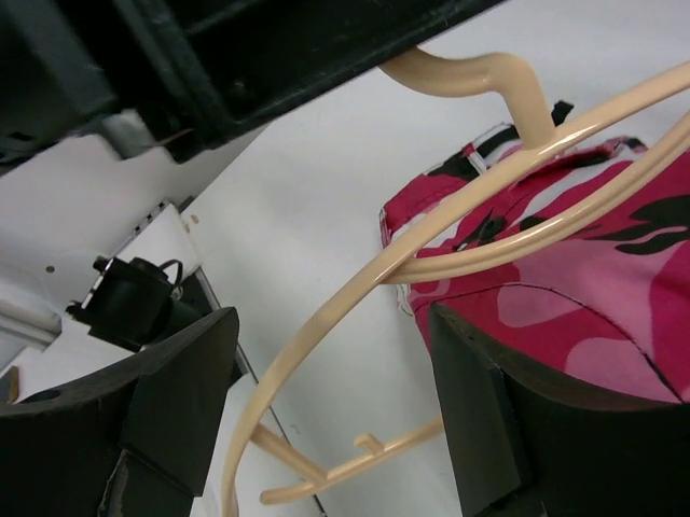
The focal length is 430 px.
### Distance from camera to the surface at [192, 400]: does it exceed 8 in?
No.

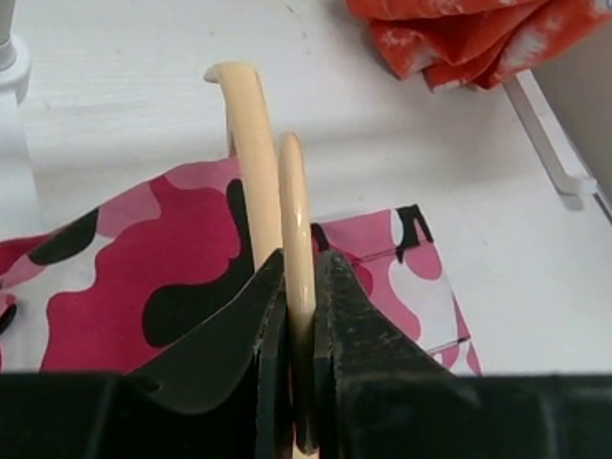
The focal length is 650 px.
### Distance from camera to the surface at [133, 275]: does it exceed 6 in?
Yes.

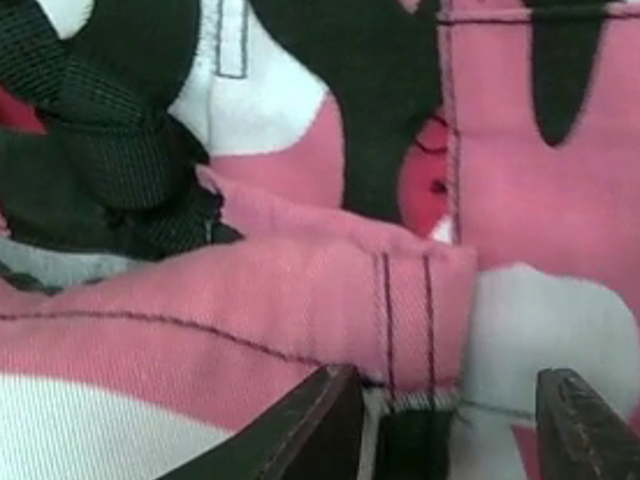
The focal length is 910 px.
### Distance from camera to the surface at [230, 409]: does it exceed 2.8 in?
Yes.

